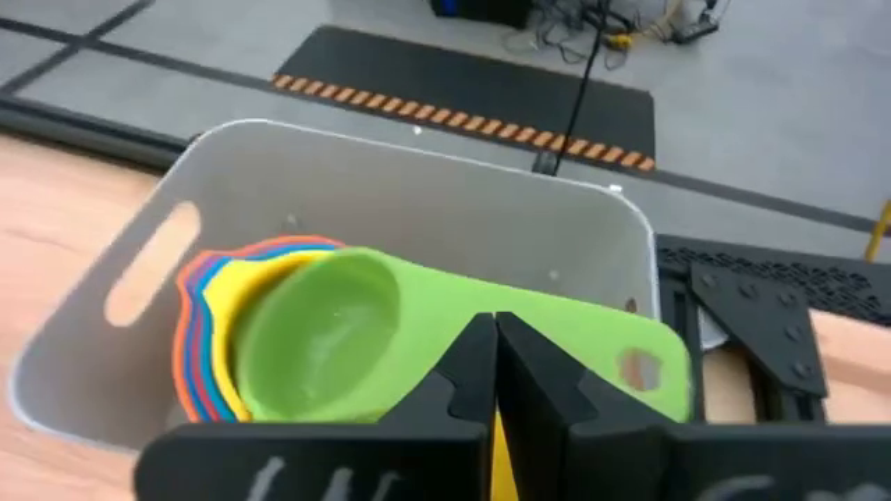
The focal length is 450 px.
(1) Estimate the sideways and vertical offset of the green cup near (x=323, y=334) from the gripper's line of sight. Report lengths in cm. Round it.
Solution: 5 centimetres to the left, then 2 centimetres down.
(2) Is the tool tip left of the basket near (x=419, y=183)?
Solution: Nope.
